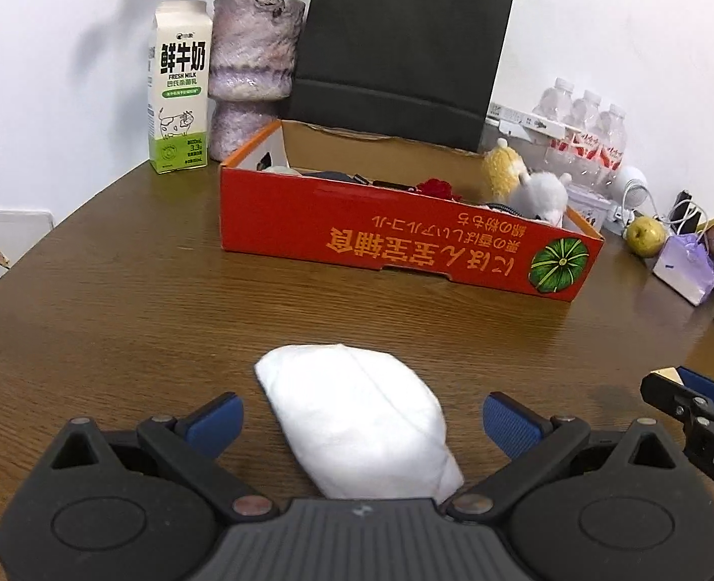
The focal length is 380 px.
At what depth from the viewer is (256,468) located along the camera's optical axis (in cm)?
15.2

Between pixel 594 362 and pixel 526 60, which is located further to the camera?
pixel 526 60

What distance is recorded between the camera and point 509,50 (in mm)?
478

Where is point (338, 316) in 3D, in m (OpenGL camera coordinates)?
(-0.012, -0.017, -0.251)

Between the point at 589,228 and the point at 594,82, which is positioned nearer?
the point at 589,228

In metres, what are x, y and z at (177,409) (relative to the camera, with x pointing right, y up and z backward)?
(-0.091, -0.060, -0.169)

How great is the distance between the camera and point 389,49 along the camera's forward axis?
15.85 inches

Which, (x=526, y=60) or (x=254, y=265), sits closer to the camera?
(x=254, y=265)

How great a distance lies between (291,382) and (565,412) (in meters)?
0.17

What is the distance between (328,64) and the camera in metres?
0.41

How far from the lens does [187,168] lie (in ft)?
1.48

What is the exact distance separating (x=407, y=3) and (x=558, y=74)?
0.30 m

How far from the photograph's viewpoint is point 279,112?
18.36 inches

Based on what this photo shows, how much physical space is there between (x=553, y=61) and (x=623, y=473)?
0.66 meters

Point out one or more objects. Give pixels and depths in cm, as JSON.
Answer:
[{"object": "desk", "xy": [114, 310], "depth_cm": 21.7}]

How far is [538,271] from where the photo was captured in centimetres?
29.9

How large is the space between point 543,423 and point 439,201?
19.7 centimetres

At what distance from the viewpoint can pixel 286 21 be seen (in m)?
0.38
